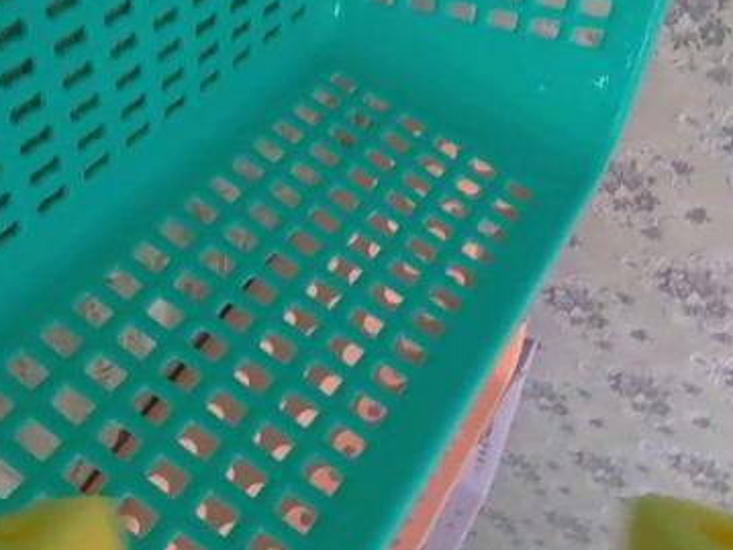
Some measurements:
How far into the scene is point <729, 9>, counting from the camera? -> 15 in
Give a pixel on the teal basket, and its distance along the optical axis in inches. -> <511, 13>, 12 in
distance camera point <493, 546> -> 35 in
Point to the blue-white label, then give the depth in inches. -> not found
